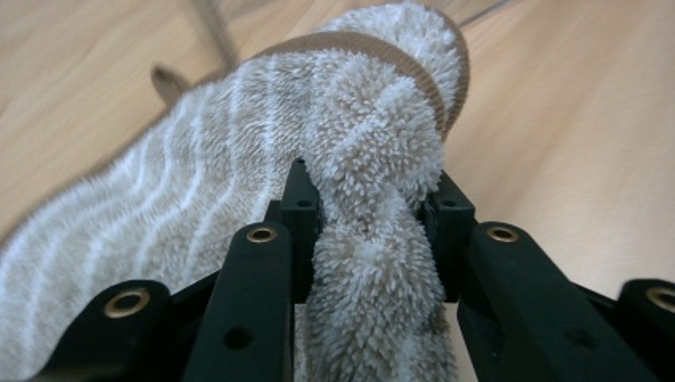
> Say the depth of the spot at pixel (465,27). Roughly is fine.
About 20 cm
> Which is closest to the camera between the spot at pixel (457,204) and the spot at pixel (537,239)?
The spot at pixel (457,204)
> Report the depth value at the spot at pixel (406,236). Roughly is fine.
About 8 cm
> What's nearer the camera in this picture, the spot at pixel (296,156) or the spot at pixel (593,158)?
The spot at pixel (296,156)
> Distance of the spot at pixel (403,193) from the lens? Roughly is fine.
About 8 cm
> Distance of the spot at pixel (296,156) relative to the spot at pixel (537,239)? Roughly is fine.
About 10 cm
